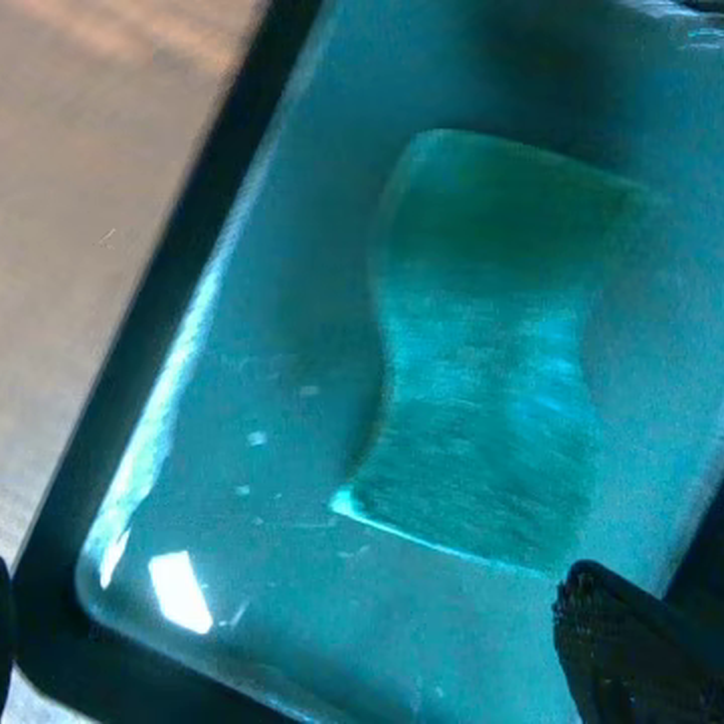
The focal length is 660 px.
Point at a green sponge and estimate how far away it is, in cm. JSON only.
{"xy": [483, 383], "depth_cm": 17.9}
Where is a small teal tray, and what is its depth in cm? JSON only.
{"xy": [240, 435], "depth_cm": 21.3}
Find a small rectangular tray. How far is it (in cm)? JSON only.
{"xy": [240, 501], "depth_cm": 21.4}
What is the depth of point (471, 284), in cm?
17.9
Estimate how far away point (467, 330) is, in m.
0.180
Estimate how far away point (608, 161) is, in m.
0.202
